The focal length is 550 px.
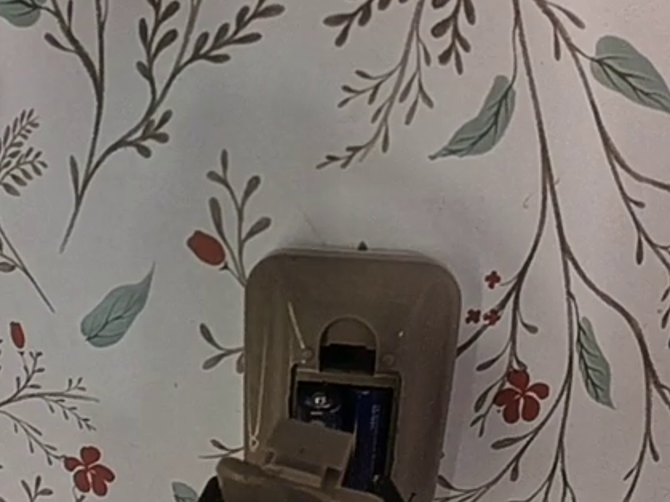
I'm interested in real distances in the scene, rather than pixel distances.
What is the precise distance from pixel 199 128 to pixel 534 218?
8.7cm

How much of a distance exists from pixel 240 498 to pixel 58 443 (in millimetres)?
111

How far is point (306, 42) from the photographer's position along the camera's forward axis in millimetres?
126

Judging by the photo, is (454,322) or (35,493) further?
(35,493)

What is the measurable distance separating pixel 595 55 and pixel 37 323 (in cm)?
17.1

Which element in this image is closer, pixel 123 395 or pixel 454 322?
pixel 454 322

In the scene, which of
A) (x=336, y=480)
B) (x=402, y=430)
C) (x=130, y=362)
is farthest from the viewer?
(x=130, y=362)

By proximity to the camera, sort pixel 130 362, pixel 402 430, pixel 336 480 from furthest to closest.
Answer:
1. pixel 130 362
2. pixel 402 430
3. pixel 336 480

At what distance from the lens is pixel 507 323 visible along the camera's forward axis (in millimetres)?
134

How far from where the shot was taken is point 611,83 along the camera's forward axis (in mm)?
122

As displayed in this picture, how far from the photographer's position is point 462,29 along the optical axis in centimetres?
12.3

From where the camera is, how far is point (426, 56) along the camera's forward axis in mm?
125

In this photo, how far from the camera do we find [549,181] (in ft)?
0.418

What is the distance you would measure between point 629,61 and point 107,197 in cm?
14.1

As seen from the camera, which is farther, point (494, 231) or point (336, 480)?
point (494, 231)

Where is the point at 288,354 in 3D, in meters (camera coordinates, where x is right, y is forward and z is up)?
(-0.010, 0.116, -0.022)

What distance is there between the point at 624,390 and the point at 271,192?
11.1cm

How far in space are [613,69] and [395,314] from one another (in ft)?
0.272

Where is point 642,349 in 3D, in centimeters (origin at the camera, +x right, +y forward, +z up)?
(8.4, 13.3, -2.8)

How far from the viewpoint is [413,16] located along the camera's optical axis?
12.3 centimetres

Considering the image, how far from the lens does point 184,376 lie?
14.3cm

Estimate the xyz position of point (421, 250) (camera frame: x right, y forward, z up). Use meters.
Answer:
(0.021, 0.133, 0.000)

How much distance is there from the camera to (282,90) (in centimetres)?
12.8
